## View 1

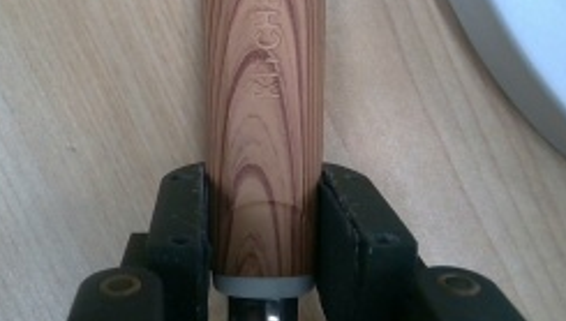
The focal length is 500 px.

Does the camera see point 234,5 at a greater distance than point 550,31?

No

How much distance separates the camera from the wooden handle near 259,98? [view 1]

The wooden handle near 259,98 appears at a camera distance of 8.3 centimetres.

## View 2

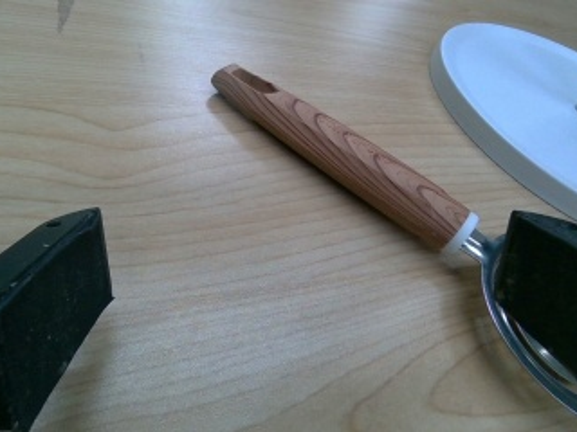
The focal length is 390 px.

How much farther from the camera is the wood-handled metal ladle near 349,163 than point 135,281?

The camera's distance to the wood-handled metal ladle near 349,163 is greater than its distance to point 135,281 by 4.0 centimetres.

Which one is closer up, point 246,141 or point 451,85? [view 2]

Out of point 246,141 and point 451,85, closest to the camera is point 246,141.

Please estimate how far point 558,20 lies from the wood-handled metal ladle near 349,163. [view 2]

The real-world distance between point 558,20 and the wood-handled metal ladle near 349,163 is approximately 43.4 centimetres.

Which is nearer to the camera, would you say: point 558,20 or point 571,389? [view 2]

Of point 571,389 and point 558,20, the one nearer the lens is point 571,389.

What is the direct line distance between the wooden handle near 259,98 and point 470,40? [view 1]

A straight line from the wooden handle near 259,98 to point 470,40 would be 5.5 centimetres long.

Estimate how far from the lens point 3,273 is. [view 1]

Point 3,273 is at a depth of 10.3 centimetres.

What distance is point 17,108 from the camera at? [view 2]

The distance from the camera to point 17,108 comes out to 13.7 centimetres.

